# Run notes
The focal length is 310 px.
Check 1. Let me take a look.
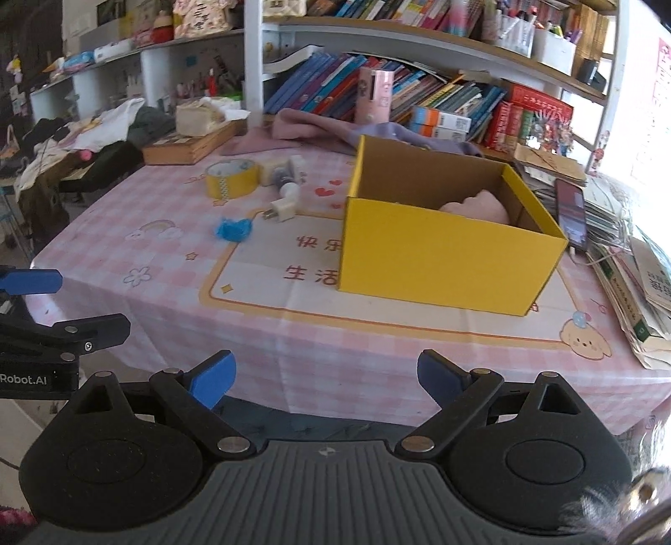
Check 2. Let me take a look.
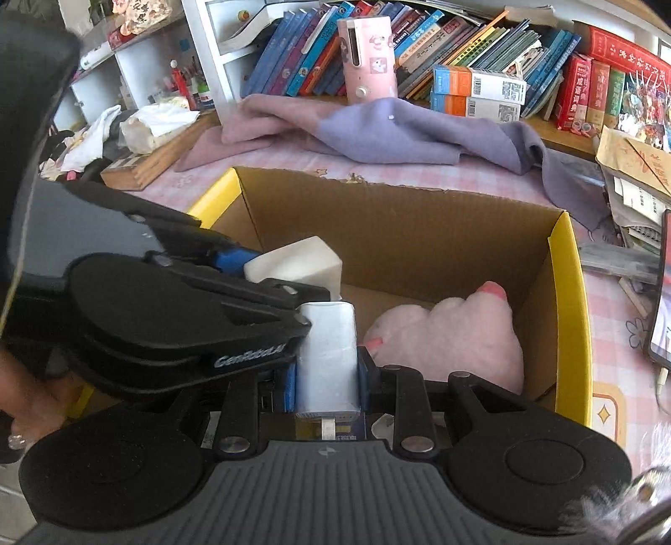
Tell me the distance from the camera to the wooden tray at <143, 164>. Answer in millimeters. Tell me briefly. Roughly 479 mm.
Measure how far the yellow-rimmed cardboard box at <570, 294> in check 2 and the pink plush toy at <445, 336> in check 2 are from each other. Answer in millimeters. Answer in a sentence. I get 73 mm.
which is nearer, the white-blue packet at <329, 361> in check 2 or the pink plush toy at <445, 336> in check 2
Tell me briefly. Looks like the white-blue packet.
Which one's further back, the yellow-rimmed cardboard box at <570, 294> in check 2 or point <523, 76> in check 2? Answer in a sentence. Point <523, 76> in check 2 is the more distant one.
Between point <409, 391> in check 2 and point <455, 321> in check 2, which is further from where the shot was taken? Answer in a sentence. I'd go with point <455, 321> in check 2.
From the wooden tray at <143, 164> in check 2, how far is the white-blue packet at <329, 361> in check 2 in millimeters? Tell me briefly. Around 550 mm.
